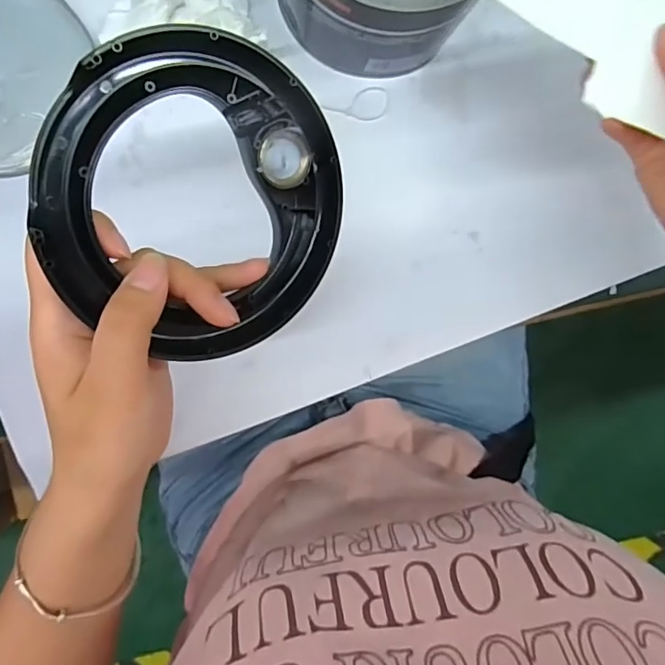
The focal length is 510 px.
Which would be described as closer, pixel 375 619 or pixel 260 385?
pixel 375 619

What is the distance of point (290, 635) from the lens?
229 mm

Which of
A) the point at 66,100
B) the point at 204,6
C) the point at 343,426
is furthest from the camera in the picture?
the point at 343,426

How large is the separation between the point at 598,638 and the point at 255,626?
0.435 feet

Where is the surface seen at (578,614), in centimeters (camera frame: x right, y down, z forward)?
(9.3, 10.6, 22.9)

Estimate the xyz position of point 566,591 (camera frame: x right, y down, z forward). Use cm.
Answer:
(9.1, 10.1, 23.6)

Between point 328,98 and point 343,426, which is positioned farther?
point 343,426

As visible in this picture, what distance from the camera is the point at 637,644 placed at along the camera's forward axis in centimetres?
22.1

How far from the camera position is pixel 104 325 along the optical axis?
0.182 metres

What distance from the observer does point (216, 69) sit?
0.191 m

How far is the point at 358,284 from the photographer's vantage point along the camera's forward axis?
34.2cm

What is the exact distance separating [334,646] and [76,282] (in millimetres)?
178

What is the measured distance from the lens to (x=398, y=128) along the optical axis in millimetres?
330

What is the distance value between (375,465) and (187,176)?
0.236 m

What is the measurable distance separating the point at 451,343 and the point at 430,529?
0.393 feet

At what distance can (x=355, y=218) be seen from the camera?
1.095 feet

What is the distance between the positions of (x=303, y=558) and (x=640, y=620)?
136 millimetres

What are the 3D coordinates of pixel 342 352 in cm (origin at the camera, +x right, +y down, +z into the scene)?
(0.4, 0.9, 34.6)

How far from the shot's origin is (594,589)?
23.9cm

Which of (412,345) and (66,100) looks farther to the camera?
(412,345)

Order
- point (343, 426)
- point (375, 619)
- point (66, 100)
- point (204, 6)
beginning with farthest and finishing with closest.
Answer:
point (343, 426)
point (204, 6)
point (375, 619)
point (66, 100)

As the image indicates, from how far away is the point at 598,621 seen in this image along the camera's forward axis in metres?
0.227

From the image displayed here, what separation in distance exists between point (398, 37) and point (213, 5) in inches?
4.67
